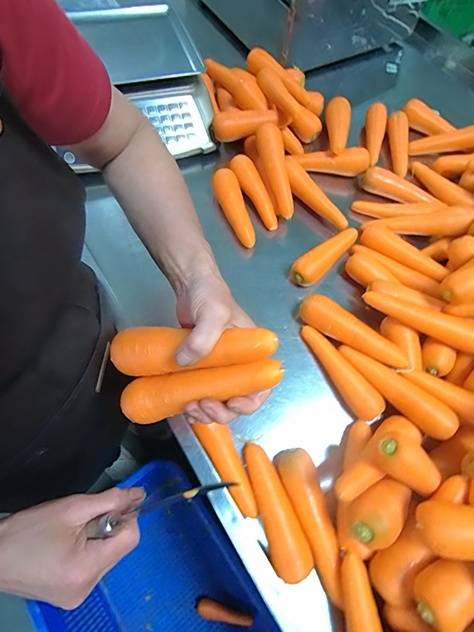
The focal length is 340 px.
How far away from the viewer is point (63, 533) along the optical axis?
0.263 metres

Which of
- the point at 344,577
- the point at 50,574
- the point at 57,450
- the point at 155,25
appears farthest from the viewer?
the point at 155,25

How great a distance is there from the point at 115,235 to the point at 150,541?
3.153 ft

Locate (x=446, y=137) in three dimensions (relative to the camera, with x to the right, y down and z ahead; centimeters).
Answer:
(46.5, -39.6, 75.3)

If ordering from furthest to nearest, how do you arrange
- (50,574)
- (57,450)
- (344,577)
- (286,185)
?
1. (286,185)
2. (57,450)
3. (344,577)
4. (50,574)

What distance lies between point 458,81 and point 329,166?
1.944 ft

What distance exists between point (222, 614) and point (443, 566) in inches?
34.55

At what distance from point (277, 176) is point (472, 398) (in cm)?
48.2

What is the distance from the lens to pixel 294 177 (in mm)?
658

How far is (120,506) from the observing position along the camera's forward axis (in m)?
0.290

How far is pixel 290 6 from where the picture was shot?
2.297 feet

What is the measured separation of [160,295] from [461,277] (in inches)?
18.61

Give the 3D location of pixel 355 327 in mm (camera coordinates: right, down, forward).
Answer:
(179, 18, 512)

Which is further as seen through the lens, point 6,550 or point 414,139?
point 414,139

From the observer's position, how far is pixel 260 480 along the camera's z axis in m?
0.428

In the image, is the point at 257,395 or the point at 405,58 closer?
the point at 257,395

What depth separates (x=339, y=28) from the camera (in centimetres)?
80.2

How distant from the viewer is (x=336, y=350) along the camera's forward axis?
20.39 inches

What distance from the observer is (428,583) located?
322 mm

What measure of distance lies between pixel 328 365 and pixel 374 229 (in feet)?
0.894

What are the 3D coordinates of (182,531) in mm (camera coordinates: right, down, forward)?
(-173, 679, 1070)

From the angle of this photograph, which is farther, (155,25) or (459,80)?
(459,80)

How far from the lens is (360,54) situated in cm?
92.3
